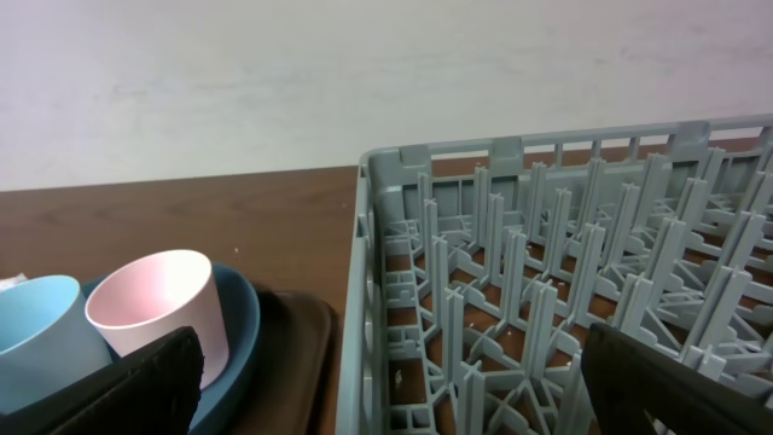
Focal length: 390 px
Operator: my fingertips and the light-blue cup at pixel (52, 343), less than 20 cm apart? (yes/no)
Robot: No
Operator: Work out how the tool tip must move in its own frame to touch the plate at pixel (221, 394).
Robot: 9.5 cm to the left, 11.9 cm down, 9.1 cm forward
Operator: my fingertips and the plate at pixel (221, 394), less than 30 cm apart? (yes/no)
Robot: Yes
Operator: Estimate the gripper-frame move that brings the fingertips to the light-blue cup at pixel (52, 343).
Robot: 19.6 cm to the left, 9.3 cm down, 10.4 cm forward
